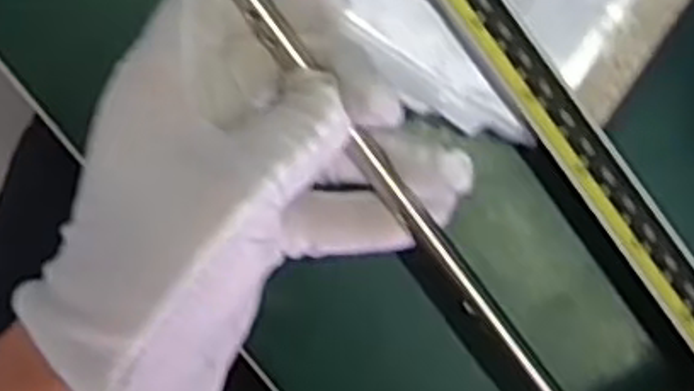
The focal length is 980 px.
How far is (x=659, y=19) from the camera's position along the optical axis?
306 millimetres

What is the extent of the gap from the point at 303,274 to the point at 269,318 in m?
0.017

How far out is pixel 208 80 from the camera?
0.257m

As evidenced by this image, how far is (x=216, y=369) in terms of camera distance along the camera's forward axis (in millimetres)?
251

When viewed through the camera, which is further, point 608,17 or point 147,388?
point 608,17

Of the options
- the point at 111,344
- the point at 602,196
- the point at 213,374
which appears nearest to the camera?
the point at 111,344

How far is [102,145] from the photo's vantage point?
24.5cm

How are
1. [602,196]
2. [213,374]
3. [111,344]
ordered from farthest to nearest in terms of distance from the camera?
[602,196], [213,374], [111,344]

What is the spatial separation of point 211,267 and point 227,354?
40 mm

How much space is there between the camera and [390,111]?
10.29 inches

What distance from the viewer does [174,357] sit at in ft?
0.761

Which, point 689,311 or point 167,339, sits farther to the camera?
point 689,311

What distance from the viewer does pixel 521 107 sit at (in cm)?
28.7

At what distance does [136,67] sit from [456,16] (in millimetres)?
93

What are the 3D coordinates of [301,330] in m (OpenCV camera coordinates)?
(-0.014, 0.041, 0.302)

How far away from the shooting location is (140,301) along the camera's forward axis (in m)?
0.224

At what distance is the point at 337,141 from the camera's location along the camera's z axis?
0.866ft

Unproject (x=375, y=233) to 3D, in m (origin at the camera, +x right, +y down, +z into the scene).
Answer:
(0.008, 0.011, 0.281)

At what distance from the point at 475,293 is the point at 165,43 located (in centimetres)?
10.9

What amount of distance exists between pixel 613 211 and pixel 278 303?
0.328 ft

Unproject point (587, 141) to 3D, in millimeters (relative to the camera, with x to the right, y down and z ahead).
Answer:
(68, -16, 288)

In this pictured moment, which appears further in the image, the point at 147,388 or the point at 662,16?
the point at 662,16
